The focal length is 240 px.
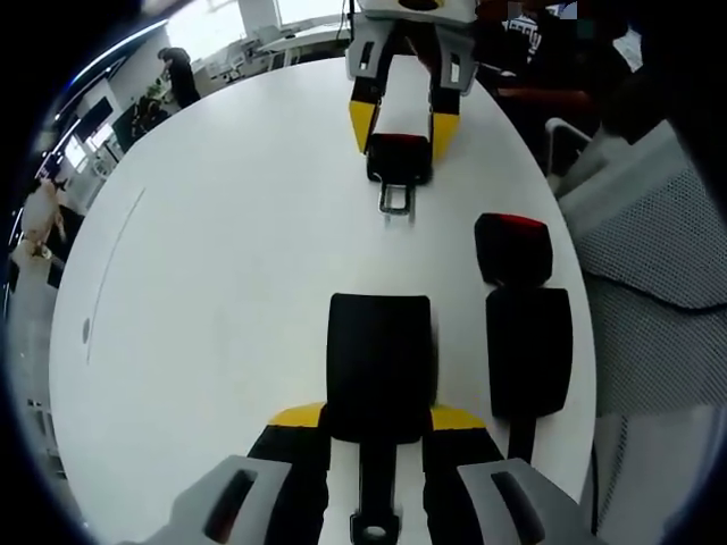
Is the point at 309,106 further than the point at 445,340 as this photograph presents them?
Yes

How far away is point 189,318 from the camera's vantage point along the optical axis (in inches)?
5.70

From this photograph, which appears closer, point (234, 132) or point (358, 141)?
point (358, 141)

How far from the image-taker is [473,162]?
0.617ft

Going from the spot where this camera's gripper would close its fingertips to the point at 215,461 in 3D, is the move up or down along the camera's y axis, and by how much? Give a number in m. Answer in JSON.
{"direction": "down", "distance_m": 0.061}

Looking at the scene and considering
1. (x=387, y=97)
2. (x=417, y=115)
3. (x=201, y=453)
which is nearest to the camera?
(x=201, y=453)

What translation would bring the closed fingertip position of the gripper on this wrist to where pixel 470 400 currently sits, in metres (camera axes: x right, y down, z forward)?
(0.052, 0.005, 0.004)

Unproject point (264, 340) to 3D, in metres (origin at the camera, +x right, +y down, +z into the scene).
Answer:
(-0.069, 0.032, 0.138)

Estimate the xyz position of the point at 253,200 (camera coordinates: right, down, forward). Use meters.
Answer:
(-0.105, -0.077, 0.181)

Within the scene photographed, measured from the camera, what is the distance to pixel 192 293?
15.2 centimetres

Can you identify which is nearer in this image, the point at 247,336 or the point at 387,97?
the point at 247,336

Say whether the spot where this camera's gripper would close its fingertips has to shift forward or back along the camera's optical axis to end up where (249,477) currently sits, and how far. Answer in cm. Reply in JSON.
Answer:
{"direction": "back", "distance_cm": 7.0}

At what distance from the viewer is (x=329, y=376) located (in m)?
0.100

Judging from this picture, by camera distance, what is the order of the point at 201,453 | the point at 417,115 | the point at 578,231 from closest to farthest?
the point at 201,453, the point at 578,231, the point at 417,115

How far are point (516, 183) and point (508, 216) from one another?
83 millimetres

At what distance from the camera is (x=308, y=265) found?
0.155m

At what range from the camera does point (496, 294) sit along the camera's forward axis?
0.397 ft

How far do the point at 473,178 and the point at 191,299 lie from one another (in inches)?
9.98

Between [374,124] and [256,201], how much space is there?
11.9cm

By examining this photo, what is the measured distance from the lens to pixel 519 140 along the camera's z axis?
20.8 cm

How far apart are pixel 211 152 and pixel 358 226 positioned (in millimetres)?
253

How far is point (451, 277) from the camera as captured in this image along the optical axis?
147mm

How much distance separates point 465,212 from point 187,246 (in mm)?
239

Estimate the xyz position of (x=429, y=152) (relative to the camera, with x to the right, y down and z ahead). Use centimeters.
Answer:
(4.5, -11.2, 17.1)

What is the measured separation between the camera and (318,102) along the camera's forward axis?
24.8 cm

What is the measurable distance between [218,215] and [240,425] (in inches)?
6.90

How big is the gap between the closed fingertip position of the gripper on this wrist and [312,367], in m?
0.044
